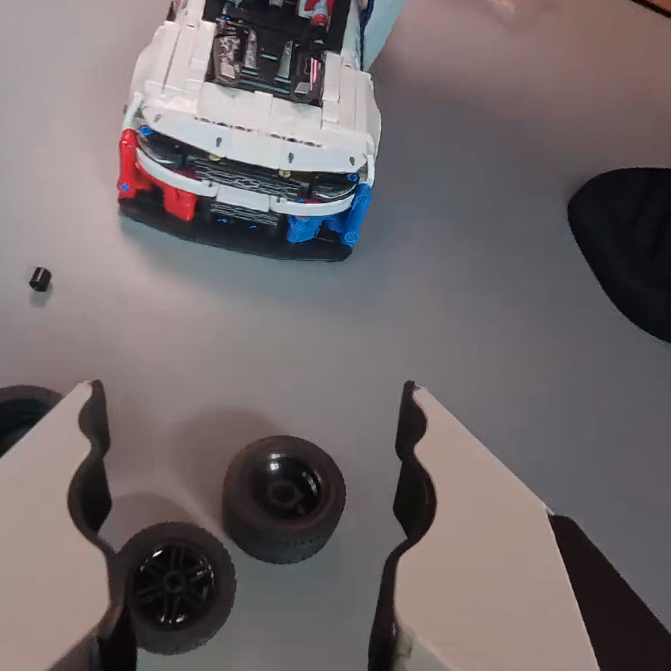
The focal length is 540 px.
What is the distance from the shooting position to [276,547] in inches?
6.88

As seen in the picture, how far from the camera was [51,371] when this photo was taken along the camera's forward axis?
0.207 metres

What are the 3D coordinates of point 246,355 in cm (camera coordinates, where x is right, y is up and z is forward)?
(-4.2, -1.2, 24.2)

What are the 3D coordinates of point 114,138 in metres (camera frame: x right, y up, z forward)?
(-0.121, 0.100, 0.297)

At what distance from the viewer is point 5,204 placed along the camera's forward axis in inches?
9.83

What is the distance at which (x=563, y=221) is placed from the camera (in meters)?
0.370

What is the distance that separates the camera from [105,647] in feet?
0.195

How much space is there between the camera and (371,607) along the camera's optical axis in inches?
7.54

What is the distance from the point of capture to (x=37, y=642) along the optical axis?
0.188 ft

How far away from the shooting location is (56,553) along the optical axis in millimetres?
71

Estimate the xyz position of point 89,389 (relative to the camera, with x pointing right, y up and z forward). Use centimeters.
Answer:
(-5.6, -1.3, 11.6)

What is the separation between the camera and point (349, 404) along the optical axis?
24.3cm
